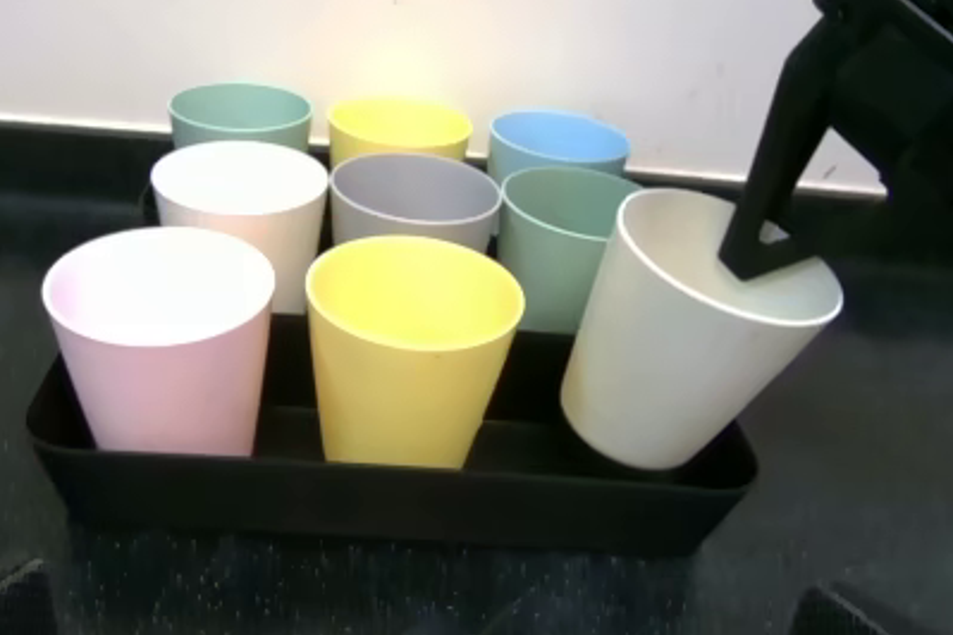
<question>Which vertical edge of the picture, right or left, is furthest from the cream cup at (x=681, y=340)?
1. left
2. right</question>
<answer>1</answer>
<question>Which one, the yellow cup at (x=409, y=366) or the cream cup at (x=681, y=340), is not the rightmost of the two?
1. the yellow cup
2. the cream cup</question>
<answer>1</answer>
